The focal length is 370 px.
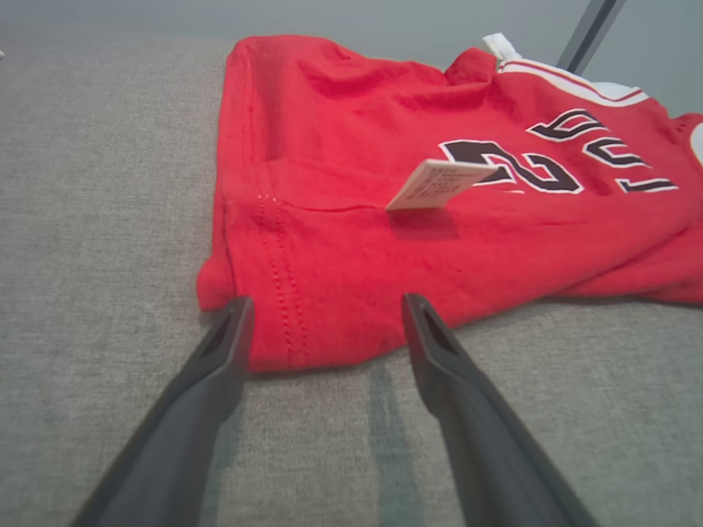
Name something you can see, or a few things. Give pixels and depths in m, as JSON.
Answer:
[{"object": "small white tag", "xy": [436, 182], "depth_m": 0.131}]

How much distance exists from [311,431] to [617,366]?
0.122m

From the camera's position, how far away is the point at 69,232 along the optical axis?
0.131 meters

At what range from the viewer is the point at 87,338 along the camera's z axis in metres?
0.109

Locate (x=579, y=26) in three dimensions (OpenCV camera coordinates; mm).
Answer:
(399, -416, 659)

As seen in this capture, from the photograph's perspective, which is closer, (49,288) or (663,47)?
(49,288)

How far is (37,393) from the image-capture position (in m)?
0.096

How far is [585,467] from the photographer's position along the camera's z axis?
4.65 inches

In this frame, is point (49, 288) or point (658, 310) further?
point (658, 310)

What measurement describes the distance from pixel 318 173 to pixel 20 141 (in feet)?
0.463

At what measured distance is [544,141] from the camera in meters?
0.245

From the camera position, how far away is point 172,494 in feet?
0.188

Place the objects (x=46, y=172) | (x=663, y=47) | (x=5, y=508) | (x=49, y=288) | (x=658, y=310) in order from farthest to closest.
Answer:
1. (x=663, y=47)
2. (x=658, y=310)
3. (x=46, y=172)
4. (x=49, y=288)
5. (x=5, y=508)

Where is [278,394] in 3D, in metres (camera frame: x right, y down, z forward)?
(-0.022, 0.040, 0.111)

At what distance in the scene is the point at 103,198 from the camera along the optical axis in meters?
0.146

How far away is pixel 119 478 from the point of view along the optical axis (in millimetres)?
55

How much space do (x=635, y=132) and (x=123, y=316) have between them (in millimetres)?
360

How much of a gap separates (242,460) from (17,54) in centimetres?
29.7
